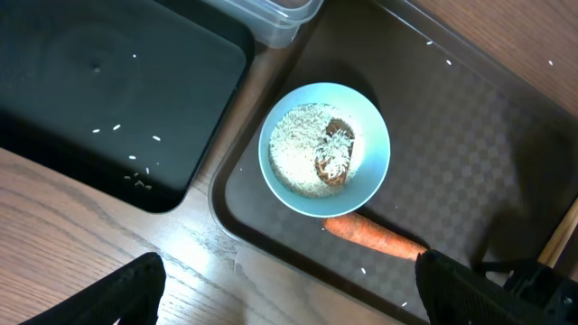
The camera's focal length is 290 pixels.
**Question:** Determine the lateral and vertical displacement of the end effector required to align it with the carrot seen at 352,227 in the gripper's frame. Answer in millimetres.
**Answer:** 60mm to the right, then 110mm down

